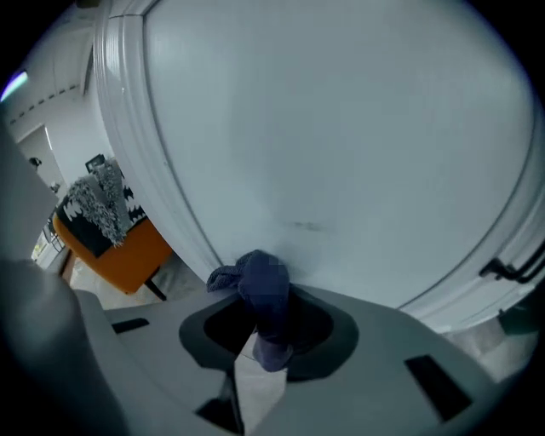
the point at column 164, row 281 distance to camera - 50.4 centimetres
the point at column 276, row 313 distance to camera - 7.8 centimetres
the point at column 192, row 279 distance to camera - 52.2 centimetres
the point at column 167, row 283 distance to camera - 49.6 centimetres
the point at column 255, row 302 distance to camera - 7.6 centimetres
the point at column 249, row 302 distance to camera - 7.7 centimetres
